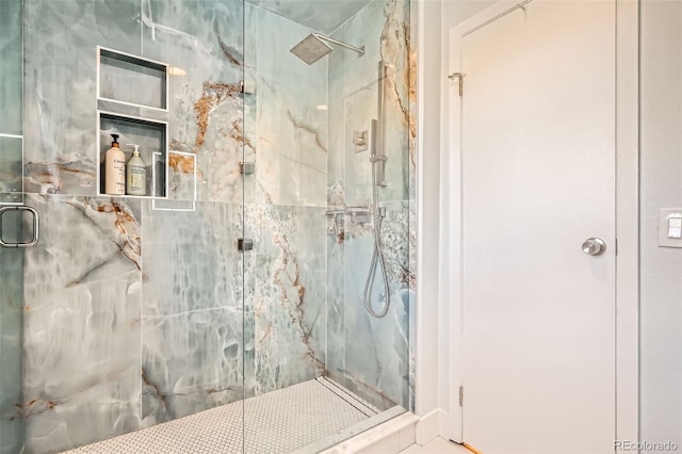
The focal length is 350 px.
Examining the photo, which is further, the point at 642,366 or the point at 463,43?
the point at 463,43

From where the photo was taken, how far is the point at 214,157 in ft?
6.32

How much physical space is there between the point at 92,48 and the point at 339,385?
211 cm

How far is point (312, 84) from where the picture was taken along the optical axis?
207cm

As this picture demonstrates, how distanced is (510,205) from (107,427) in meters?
2.12

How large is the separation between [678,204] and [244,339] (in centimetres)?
203

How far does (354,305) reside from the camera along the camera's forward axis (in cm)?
203

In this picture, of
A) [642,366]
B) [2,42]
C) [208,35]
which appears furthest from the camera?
[208,35]

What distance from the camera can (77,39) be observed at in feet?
5.11

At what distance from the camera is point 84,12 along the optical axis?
61.8 inches

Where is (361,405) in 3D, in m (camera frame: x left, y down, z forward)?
(-0.11, 0.93, 1.83)

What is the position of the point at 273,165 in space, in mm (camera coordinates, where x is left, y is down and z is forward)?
(399, -361, 2061)

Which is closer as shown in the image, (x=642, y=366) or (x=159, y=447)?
(x=642, y=366)

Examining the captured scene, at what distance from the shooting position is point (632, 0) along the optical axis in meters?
1.15

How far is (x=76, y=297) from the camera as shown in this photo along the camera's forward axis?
5.23 ft

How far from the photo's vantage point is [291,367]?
213cm

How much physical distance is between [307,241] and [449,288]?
891 mm

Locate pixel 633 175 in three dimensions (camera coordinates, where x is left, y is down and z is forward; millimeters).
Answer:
(-971, -172, 1160)

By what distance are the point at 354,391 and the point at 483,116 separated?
1563 mm

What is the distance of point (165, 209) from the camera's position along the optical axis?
1791 millimetres

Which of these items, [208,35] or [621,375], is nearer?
[621,375]

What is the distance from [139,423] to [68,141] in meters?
1.39

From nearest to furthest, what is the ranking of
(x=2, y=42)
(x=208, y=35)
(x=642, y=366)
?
(x=642, y=366) < (x=2, y=42) < (x=208, y=35)
